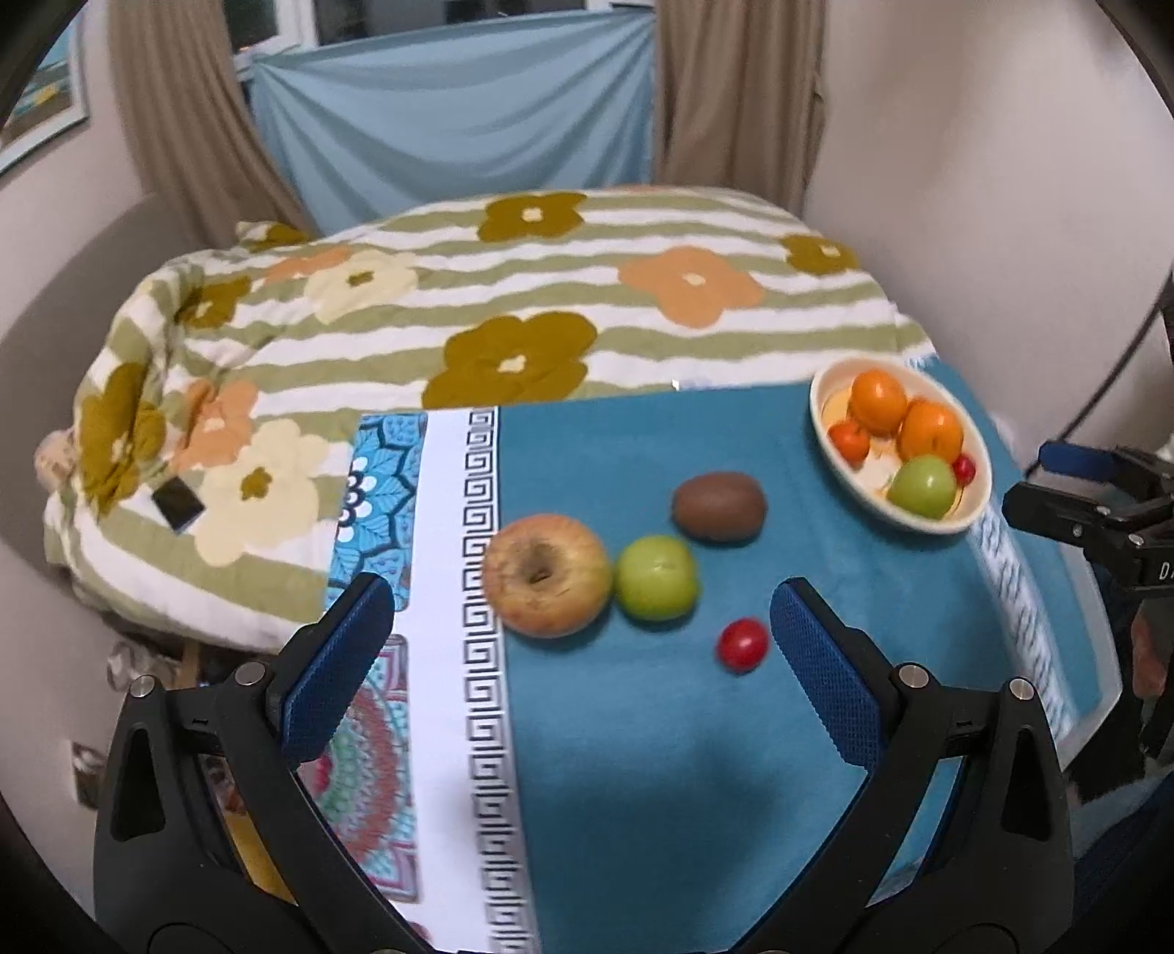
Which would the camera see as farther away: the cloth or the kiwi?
the kiwi

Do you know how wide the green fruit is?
about 4.9 cm

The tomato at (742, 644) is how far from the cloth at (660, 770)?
about 8.9 cm

